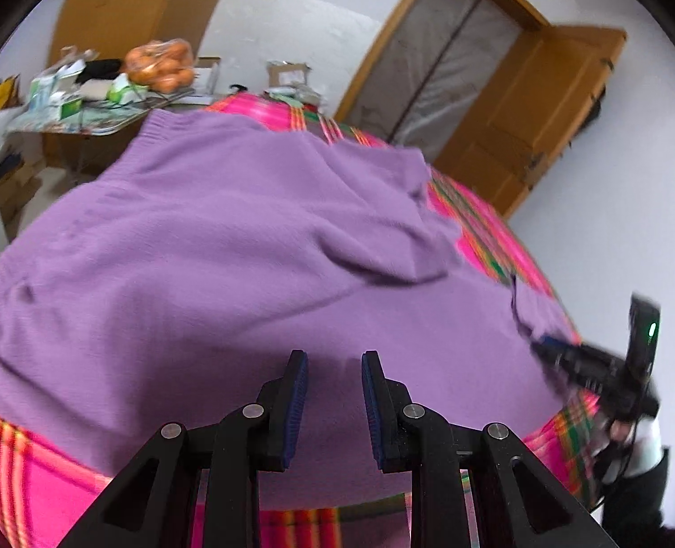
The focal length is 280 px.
the spot at pixel (341,197) to the spot at pixel (404,457) dist (m)	0.161
camera range to the spot at pixel (410,107) (m)	1.622
the spot at pixel (321,158)/the spot at pixel (425,99) farther from lens	spot at pixel (425,99)
closest to lens, the spot at pixel (404,457) or the spot at pixel (545,176)	spot at pixel (404,457)
distance camera to the spot at pixel (563,238) (m)	0.924
the spot at pixel (341,197) depth value (m)	0.184
distance from the spot at pixel (563,238) to the spot at pixel (545,176) (m)	0.380
